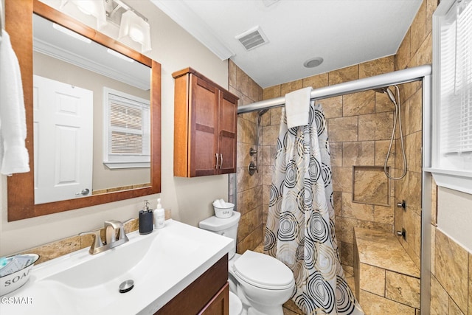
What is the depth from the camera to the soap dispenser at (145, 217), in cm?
98.8
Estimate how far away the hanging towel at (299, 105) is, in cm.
157.6
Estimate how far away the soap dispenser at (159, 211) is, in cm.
106.5
